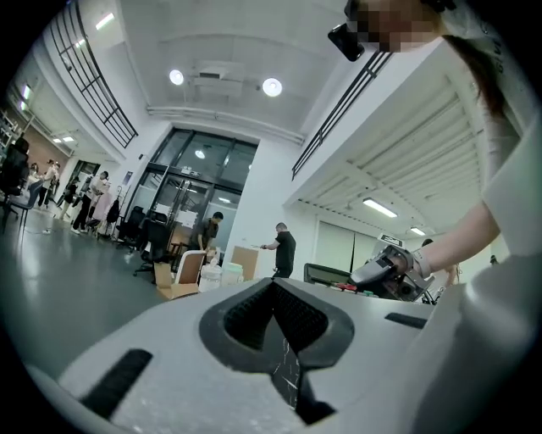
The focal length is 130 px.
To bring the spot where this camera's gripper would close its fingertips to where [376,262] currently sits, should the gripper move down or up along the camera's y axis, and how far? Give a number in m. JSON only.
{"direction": "down", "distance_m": 0.029}

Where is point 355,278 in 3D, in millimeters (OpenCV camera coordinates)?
(140, 103, 179)

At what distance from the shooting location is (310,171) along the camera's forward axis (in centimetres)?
218.2

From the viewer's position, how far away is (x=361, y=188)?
2362mm

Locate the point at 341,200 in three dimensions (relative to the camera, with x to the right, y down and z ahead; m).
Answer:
(1.815, -0.419, 3.058)

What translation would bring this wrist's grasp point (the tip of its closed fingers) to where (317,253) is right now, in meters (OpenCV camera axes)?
(1.318, 1.034, 3.420)

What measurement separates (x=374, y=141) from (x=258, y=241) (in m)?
3.063

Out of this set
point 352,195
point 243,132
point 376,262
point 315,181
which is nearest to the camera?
point 376,262

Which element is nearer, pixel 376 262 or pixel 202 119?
pixel 376 262

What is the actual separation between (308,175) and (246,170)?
230.0cm

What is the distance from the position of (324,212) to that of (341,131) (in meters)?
2.664

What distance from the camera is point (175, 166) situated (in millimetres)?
3402

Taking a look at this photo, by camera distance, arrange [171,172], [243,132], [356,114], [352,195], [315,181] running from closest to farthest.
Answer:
[356,114] → [315,181] → [352,195] → [171,172] → [243,132]

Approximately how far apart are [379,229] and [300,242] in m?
3.554

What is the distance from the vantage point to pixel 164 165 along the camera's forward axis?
324.9 cm

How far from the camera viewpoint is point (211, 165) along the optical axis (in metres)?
3.662

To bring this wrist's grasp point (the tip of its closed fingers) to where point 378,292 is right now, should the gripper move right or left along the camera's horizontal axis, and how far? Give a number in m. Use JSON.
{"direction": "right", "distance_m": 0.183}

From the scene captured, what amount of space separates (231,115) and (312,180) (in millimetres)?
3437

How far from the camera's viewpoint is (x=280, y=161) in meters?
3.803

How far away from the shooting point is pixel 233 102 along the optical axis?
10.449 feet

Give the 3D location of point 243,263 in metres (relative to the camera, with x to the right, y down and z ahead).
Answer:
(-0.686, 1.137, 2.974)

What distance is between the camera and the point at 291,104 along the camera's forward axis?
296.5cm

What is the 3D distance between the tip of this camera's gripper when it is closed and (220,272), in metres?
0.465

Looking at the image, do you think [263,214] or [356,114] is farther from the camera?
[263,214]

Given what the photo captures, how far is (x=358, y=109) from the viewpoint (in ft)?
3.568

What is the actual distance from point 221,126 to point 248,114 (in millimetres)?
1009

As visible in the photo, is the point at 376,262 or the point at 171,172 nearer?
the point at 376,262
